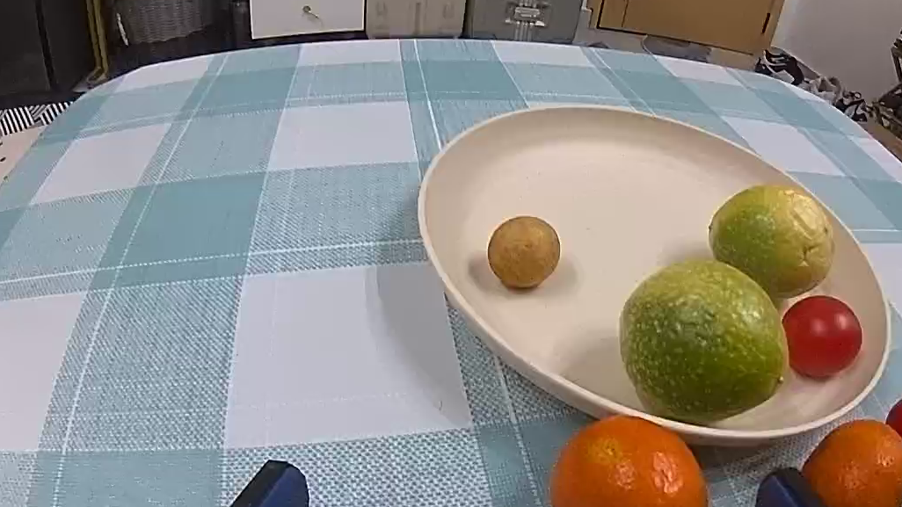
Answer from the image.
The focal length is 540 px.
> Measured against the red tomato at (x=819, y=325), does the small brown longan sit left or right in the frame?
Left.
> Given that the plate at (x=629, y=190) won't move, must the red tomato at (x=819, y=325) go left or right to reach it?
Left.
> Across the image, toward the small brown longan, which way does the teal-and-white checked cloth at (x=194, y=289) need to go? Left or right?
Right.
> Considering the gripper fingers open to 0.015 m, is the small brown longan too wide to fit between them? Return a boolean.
True
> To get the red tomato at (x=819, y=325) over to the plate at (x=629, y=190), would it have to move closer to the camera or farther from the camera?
Farther.
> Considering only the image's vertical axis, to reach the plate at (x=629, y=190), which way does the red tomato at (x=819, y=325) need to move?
Up.
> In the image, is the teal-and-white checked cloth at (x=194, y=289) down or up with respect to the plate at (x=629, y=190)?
Down.
